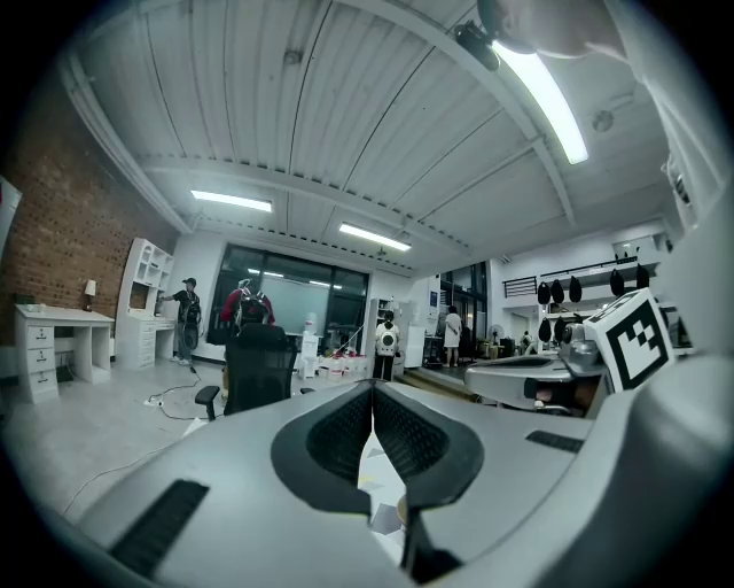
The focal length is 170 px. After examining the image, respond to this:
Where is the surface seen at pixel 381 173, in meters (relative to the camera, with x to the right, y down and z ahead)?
(0.134, -1.450, 1.797)

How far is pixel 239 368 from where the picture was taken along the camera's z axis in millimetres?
954

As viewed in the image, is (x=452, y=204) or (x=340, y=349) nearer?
(x=452, y=204)

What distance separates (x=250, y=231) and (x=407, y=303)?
3976mm

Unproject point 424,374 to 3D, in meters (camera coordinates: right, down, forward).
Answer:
(1.176, 1.677, 3.444)

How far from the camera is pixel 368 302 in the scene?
4.215m

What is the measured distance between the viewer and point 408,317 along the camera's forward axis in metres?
4.175

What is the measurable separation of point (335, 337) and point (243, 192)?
11.163 ft

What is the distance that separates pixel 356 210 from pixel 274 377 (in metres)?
2.138

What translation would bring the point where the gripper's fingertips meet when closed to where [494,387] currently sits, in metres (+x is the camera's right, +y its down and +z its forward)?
(0.105, 0.029, 0.017)

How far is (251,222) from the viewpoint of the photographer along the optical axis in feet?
9.800

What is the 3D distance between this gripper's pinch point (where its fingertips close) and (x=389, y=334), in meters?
2.986

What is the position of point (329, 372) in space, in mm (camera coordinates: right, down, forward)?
(-796, 1505, 3229)

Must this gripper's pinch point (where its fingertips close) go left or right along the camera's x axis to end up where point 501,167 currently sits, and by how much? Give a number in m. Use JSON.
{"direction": "right", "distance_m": 1.395}

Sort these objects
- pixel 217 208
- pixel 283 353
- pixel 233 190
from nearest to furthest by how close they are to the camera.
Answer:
pixel 283 353
pixel 233 190
pixel 217 208

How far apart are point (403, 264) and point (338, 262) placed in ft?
5.437

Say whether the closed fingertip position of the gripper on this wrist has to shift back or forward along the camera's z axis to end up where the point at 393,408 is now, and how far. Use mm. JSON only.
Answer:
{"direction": "back", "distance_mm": 26}

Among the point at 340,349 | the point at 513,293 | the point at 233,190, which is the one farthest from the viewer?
the point at 513,293

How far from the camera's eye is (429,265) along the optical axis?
4.163 m

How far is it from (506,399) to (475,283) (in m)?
6.742

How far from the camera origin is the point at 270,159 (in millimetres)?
1562

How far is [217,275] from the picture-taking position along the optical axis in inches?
118.36

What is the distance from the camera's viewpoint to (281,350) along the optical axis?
3.782 ft

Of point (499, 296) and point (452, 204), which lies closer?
point (452, 204)

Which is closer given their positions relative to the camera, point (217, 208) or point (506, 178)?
point (506, 178)

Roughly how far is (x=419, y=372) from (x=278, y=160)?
4440mm

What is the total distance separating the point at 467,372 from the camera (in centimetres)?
15.7
